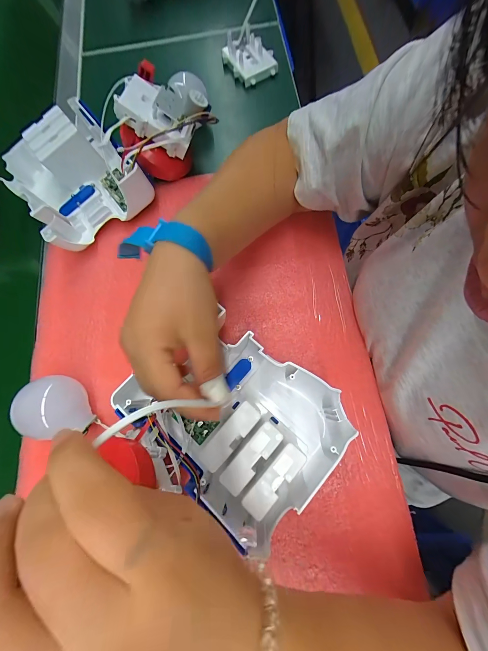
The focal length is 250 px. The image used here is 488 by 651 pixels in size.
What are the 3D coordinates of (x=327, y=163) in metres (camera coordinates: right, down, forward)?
(0.073, -0.141, 0.219)

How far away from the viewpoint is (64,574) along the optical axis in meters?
0.073

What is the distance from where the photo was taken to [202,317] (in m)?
0.163

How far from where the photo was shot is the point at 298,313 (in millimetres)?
292

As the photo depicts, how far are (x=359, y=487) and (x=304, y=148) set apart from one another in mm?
326

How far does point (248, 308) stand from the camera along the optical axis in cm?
29.7

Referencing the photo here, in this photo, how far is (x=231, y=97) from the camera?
14.84 inches

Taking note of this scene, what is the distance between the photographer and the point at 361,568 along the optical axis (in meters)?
0.228

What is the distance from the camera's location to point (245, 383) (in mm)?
259

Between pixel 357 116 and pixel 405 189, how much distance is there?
0.222ft

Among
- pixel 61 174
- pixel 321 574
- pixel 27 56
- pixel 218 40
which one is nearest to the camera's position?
pixel 321 574

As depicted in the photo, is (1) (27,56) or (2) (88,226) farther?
(1) (27,56)

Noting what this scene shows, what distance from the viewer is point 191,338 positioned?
16.0 cm

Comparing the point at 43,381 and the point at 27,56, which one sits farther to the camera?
the point at 27,56

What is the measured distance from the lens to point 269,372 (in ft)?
0.860

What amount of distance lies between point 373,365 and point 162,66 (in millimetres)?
712

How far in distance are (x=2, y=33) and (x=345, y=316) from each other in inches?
45.34

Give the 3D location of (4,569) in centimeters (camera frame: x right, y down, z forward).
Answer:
(-7.2, 7.4, 7.6)

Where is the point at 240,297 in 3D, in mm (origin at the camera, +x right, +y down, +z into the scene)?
(-4, -34, 300)

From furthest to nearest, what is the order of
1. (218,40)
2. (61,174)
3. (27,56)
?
(27,56), (218,40), (61,174)

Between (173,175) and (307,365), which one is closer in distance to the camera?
(307,365)

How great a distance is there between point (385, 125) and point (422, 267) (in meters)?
0.110

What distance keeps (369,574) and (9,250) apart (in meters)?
0.583
